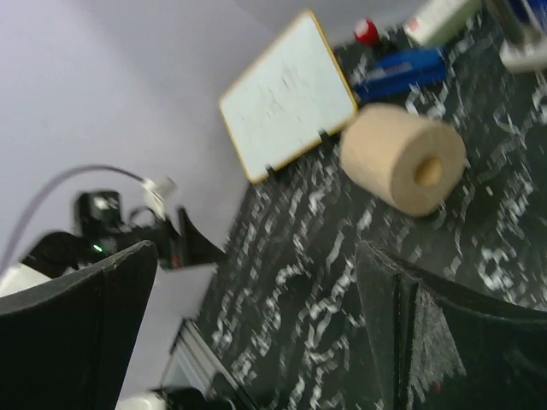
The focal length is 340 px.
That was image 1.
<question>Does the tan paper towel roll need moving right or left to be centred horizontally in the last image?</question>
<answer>left</answer>
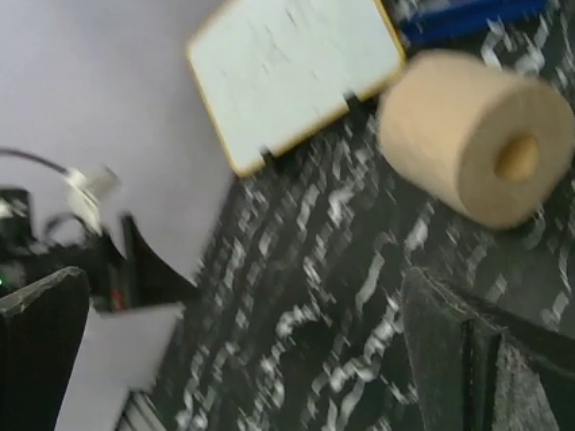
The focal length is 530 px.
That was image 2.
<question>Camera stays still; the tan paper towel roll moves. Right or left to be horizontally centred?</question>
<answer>left</answer>
